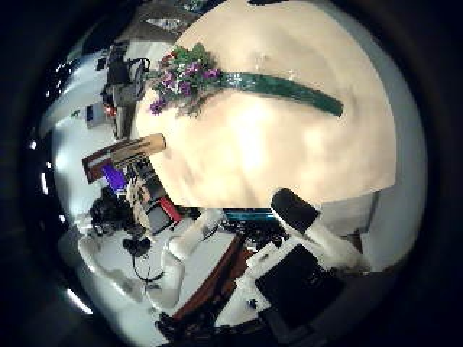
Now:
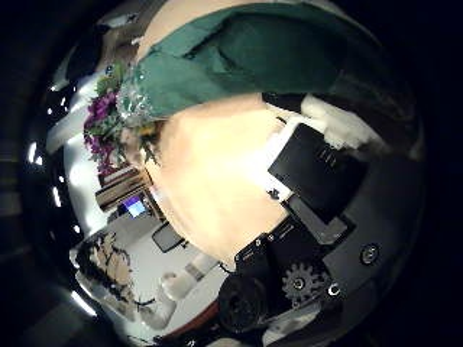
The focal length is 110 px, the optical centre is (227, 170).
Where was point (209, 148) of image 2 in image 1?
[250, 104]
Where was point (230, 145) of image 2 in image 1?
[262, 103]
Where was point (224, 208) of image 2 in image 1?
[252, 138]
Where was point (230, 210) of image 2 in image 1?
[255, 137]
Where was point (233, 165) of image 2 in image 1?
[262, 111]
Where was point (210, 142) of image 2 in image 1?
[252, 102]
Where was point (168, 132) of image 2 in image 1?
[219, 96]
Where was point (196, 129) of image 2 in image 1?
[244, 96]
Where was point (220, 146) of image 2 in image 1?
[257, 104]
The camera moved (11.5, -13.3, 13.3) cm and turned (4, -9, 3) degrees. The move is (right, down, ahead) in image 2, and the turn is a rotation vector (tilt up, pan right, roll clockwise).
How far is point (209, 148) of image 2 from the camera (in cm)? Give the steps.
In image 1: (250, 104)
Lens distortion: too large to triangulate
Depth by eye ≈ 12.7 cm
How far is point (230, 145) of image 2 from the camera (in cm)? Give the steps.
In image 1: (262, 103)
Lens distortion: too large to triangulate
Depth by eye ≈ 10.7 cm
